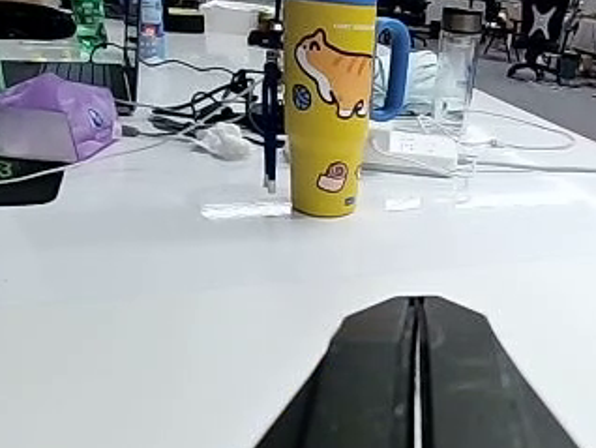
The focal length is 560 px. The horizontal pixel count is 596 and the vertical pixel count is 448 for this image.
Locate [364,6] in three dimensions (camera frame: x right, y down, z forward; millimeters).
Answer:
(59, -185, 503)

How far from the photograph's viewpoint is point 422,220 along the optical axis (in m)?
0.57

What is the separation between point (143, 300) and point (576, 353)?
0.30m

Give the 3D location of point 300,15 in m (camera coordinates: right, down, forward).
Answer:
(0.005, -0.176, 0.511)

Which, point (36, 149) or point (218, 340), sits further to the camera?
point (36, 149)

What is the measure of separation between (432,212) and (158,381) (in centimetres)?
34.8

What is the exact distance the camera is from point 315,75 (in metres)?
0.52

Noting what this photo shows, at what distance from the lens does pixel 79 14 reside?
4.340 ft

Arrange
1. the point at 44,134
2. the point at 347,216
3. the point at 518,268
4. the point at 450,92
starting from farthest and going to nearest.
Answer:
the point at 450,92, the point at 44,134, the point at 347,216, the point at 518,268

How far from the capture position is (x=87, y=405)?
0.32 metres

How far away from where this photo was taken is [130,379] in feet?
1.11

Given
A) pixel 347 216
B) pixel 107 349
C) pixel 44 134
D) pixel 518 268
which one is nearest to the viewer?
pixel 107 349

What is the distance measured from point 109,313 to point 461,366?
1.201 feet

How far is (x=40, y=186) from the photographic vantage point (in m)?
0.62

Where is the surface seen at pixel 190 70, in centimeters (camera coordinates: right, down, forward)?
(-20.4, -30.1, 122.6)

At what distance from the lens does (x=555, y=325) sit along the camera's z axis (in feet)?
1.27

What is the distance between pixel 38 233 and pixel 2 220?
0.147 feet

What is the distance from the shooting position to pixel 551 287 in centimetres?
43.9

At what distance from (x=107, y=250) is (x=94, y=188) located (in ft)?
0.49

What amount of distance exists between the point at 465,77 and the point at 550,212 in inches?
14.47

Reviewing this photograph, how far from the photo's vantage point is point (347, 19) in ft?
1.65

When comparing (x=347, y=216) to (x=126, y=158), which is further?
(x=126, y=158)

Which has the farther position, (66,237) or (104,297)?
(66,237)
